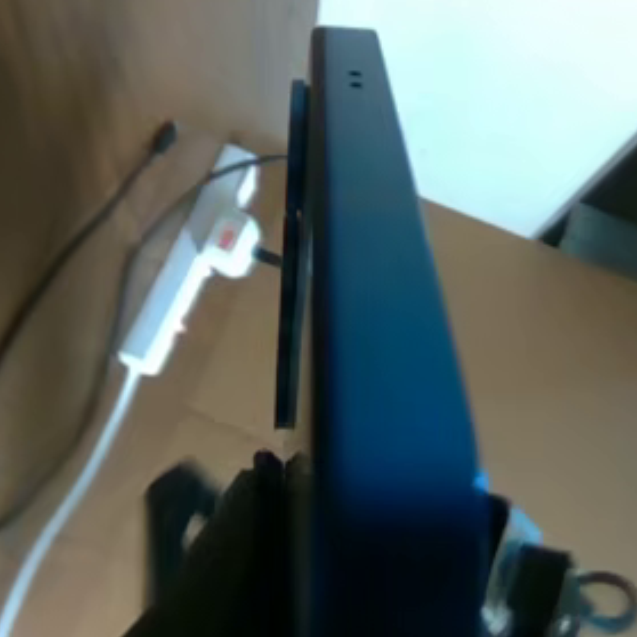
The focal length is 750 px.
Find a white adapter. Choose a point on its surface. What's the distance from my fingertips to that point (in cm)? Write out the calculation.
Where the fingertips would meet: at (323, 512), depth ≈ 9.5 cm
White adapter: at (215, 245), depth ≈ 61.3 cm
Forward = object depth − fingertip depth = 61.3 − 9.5 = 51.8 cm
Right of the fingertips ≈ -9.4 cm
Down from the fingertips ≈ -3.7 cm
Distance = √(forward² + right² + down²) = √(51.8² + (-9.4)² + (-3.7)²) = 52.8 cm
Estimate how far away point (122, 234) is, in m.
0.500
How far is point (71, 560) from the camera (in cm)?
72.6
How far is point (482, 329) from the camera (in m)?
1.016
